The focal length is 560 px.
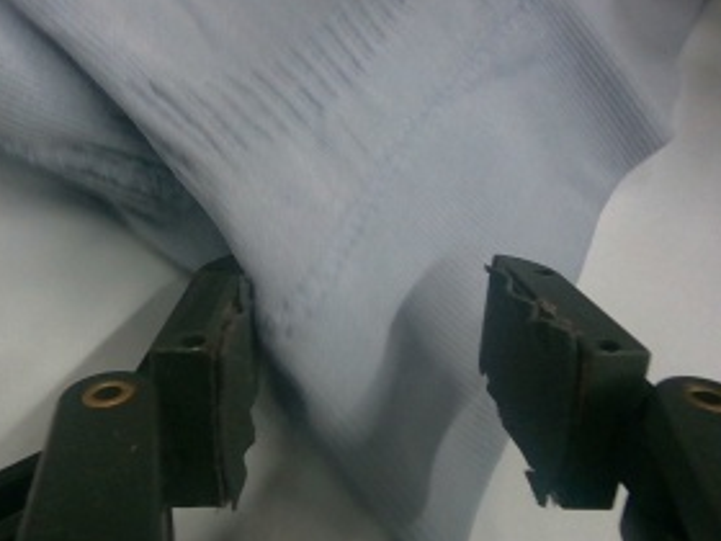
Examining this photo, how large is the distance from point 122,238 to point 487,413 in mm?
76

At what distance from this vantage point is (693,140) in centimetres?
19.7

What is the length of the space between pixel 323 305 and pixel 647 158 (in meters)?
0.135

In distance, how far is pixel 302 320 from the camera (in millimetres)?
95

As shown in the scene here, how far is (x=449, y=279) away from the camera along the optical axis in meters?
0.123

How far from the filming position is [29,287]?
101 millimetres

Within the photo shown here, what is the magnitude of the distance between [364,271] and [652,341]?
0.090 metres

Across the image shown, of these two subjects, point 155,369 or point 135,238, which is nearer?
point 155,369

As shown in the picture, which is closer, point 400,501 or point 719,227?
point 400,501

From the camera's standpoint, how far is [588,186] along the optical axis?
0.167 metres

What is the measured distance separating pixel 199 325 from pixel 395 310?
0.048m

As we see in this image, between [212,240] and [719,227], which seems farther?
[719,227]

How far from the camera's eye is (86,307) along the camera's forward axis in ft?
0.339

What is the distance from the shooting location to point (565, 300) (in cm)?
8.5

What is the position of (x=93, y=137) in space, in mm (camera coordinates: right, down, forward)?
(-43, -21, 87)

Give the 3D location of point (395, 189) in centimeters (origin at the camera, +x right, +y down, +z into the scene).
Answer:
(0.7, -1.7, 12.1)

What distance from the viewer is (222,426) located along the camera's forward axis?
7.2 centimetres
